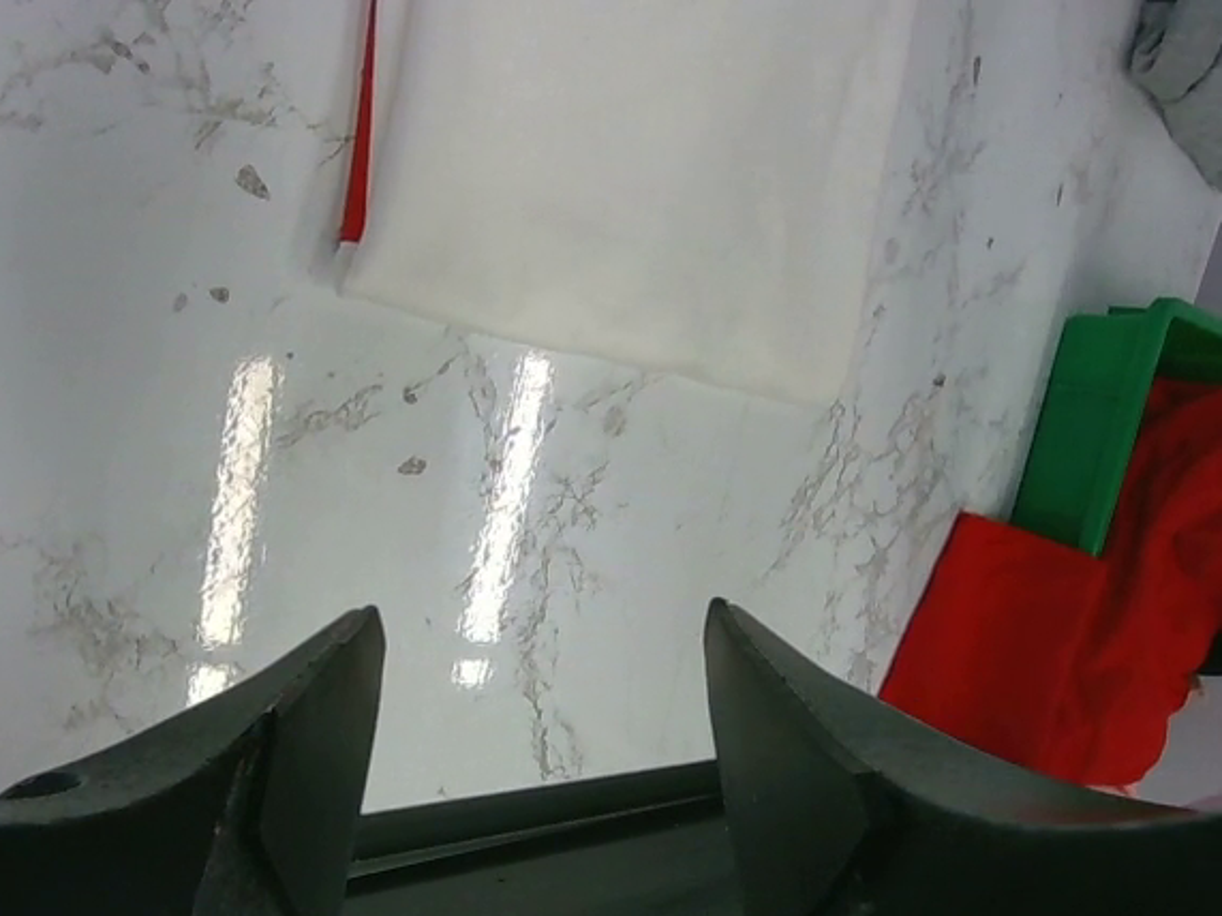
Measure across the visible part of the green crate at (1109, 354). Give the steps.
Actual span ≈ 15.9 cm
Edges: (1088, 550), (1157, 301)
Span in pixels = √((1157 − 1088)² + (550 − 301)²) = 258 px
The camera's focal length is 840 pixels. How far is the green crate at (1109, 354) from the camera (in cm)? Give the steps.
Distance = focal length × actual span ÷ span in pixels = 840 × 15.9 ÷ 258 = 51.8 cm
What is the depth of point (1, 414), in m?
0.222
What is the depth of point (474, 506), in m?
0.319
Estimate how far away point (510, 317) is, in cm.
30.5
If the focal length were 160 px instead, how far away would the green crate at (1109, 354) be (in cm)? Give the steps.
Distance = focal length × actual span ÷ span in pixels = 160 × 15.9 ÷ 258 = 9.9 cm
